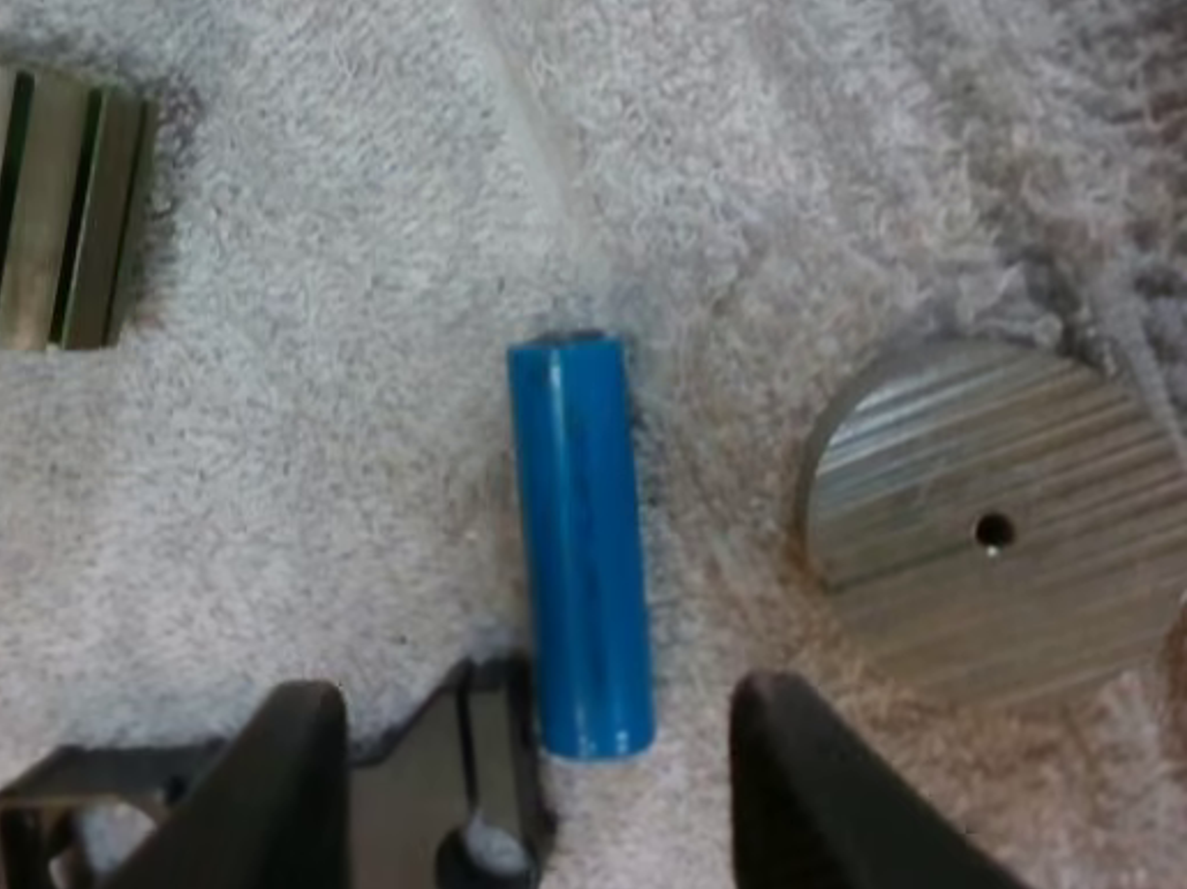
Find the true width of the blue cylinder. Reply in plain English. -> roughly 1.7 centimeters
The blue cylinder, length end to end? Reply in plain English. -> Maybe 6.5 centimeters.
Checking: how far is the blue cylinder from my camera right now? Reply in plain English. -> About 21.0 centimeters from the camera.
